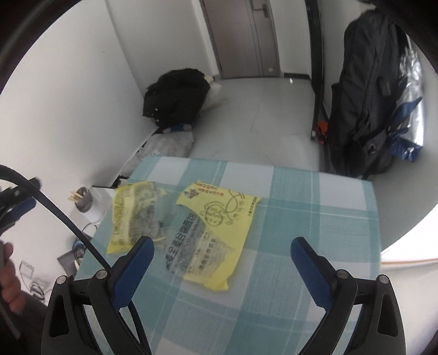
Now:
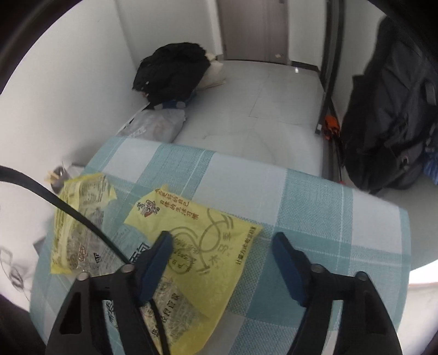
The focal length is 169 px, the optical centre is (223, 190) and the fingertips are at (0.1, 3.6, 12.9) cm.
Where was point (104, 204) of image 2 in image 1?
[157, 198]
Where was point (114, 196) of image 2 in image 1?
[164, 193]
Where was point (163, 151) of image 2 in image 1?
[193, 163]
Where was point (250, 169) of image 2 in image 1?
[251, 168]
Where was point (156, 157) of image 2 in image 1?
[189, 167]
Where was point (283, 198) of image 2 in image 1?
[272, 182]
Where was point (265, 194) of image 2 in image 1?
[261, 181]
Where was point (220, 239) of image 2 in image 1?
[237, 205]
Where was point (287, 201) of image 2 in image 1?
[275, 183]
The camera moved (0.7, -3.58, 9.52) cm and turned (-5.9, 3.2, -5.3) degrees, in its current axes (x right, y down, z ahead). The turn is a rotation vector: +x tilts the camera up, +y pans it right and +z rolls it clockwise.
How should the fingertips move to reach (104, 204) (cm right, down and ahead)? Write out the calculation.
Same point in image 1: (157, 198)
Lens distortion: too large to triangulate
Depth ~ 13.6 cm
Right of the camera ~ -11.7 cm
Down from the camera ~ 1.4 cm
Offset = (right, down, depth) - fingertips = (-11.7, 1.4, 13.6) - (0.1, 3.6, 12.9) = (-11.8, -2.2, 0.7) cm
Between the fingers? no
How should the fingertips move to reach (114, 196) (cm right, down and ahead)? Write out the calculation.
Same point in image 1: (164, 193)
Lens distortion: too large to triangulate
Depth ~ 14.3 cm
Right of the camera ~ -10.9 cm
Down from the camera ~ 0.6 cm
Offset = (right, down, depth) - fingertips = (-10.9, 0.6, 14.3) - (0.1, 3.6, 12.9) = (-11.0, -3.0, 1.4) cm
Between the fingers? no
